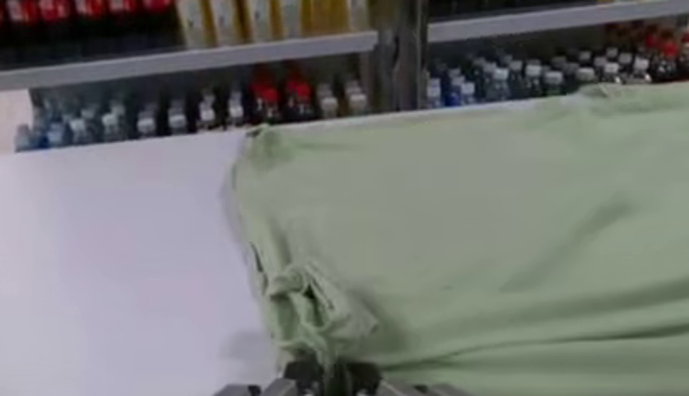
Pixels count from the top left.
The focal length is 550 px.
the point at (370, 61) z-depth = 142.1 cm
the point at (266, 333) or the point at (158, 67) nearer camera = the point at (266, 333)
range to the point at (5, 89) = 116.6 cm
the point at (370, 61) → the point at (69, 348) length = 126.5 cm
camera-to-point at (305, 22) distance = 126.9 cm
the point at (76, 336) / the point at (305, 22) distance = 112.1 cm
